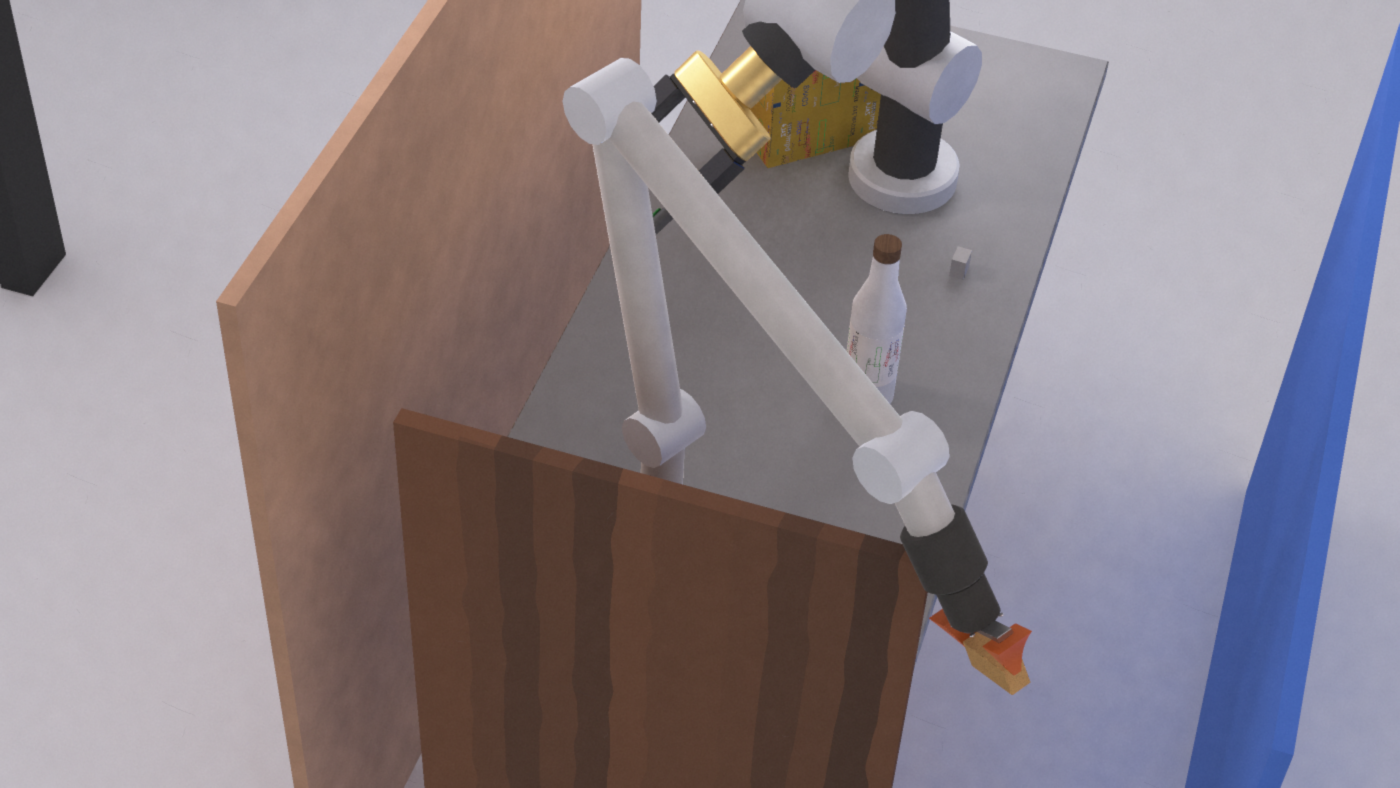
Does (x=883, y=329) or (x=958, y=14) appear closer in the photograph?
(x=883, y=329)

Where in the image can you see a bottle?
(879, 318)

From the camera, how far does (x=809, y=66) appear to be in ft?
7.351

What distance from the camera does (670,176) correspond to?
199.8cm

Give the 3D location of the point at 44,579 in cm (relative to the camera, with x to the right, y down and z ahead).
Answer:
(-96.5, 27.3, 327.5)

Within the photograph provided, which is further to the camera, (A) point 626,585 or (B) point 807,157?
(B) point 807,157

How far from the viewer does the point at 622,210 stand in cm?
208.2

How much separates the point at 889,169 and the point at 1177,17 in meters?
1.800

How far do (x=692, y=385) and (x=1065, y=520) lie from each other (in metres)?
1.074

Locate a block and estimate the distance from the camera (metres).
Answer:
(960, 263), 2.677 metres

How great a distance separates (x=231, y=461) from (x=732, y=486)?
1.261m

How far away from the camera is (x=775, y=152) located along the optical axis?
110.56 inches

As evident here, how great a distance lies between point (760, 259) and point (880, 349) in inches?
19.92

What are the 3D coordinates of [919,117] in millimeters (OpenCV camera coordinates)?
(266, -335, 2694)

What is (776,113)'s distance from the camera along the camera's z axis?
2761 mm

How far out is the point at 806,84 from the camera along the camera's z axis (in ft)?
9.017

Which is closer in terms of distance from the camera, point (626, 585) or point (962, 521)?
point (962, 521)

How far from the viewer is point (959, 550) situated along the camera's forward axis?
1.965 meters

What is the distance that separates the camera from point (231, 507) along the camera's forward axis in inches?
133.30
